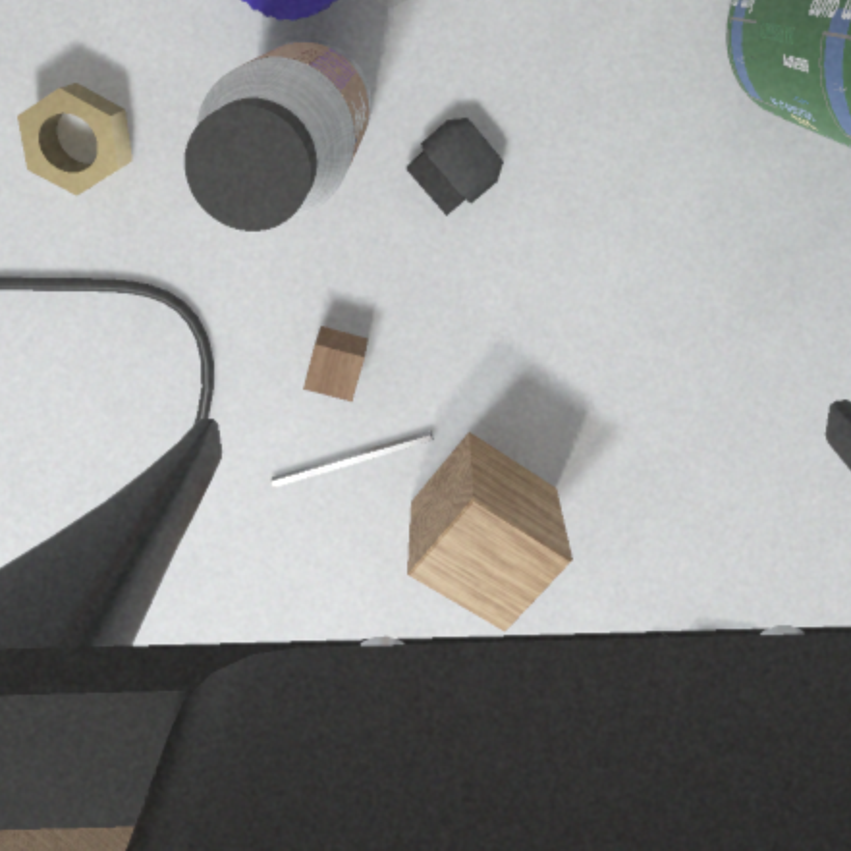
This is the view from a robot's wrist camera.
What's the along-axis gap between the gripper tips and the spot at pixel (x=489, y=606), in m?
The spot at pixel (x=489, y=606): 0.166 m.
Left of the end effector or right of it, where's the bottle located at (x=278, y=136)?
Left, as far as I can tell.
Straight-line distance, gripper fingertips to the block located at (x=487, y=533), in m?
About 0.207 m.
How far in front of the tool tip does the plug located at (x=456, y=164) sit along the tool axis, ignoring sideways offset, in m?
That'd be 0.208 m.
What's the sideways correction so the jaws line up with the block located at (x=336, y=363), in m?
From here, 0.054 m to the left.
Am I to the right of the spot at pixel (x=591, y=159), meaning I should slide left?
no
Forward gap along the approach axis between gripper tips and the nut located at (x=51, y=149), in m?
0.208 m or so.
